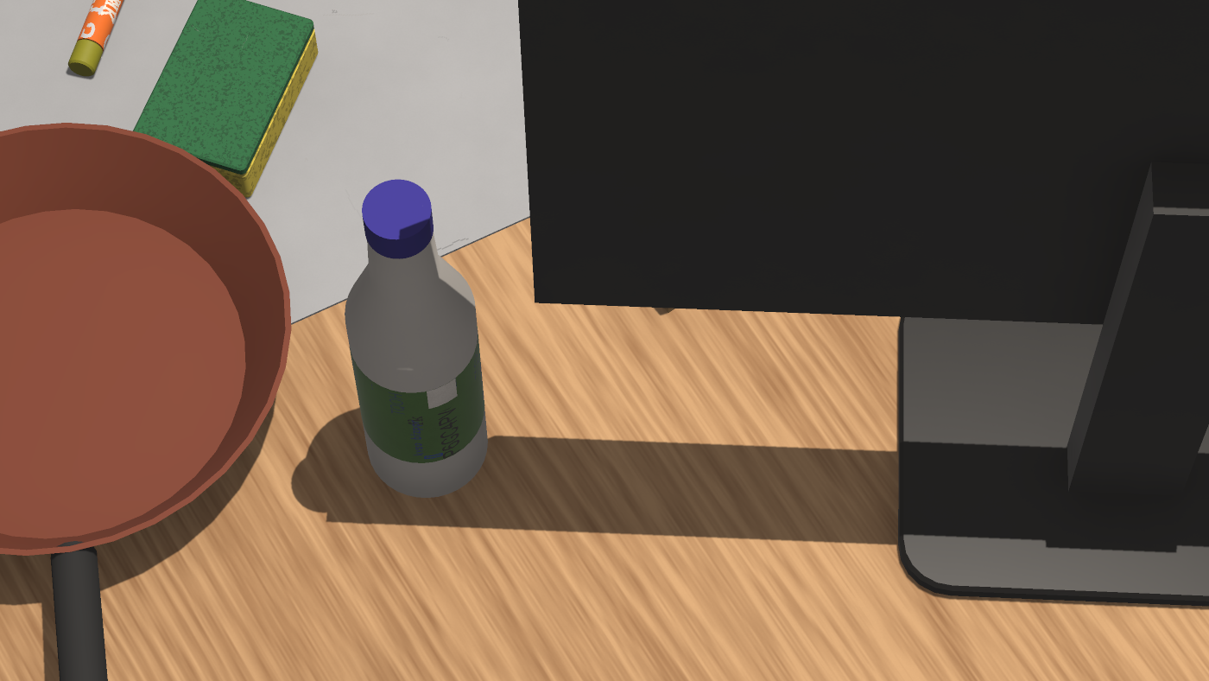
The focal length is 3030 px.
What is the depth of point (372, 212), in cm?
130.3
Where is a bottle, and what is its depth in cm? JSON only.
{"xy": [414, 351], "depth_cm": 136.5}
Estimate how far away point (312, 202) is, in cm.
157.1
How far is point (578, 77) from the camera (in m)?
1.222
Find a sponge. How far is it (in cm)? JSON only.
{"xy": [231, 85], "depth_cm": 156.9}
